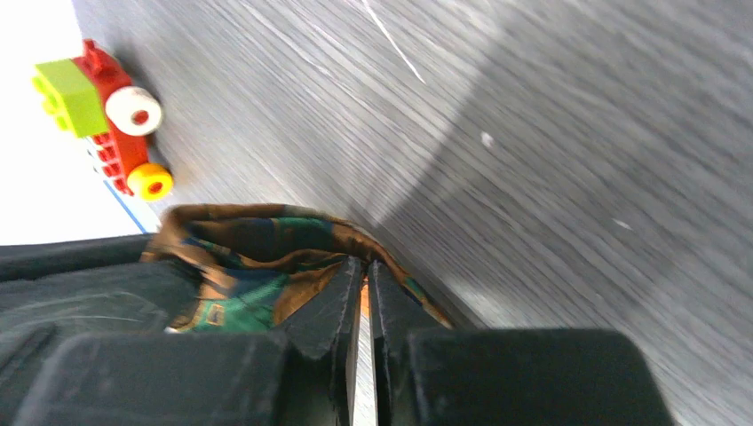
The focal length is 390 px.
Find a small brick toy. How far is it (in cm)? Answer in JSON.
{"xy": [106, 110], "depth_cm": 21.9}
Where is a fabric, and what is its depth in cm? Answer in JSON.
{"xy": [267, 250], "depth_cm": 13.1}
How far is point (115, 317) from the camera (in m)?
0.106
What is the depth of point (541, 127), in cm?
8.6
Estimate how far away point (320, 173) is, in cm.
15.3
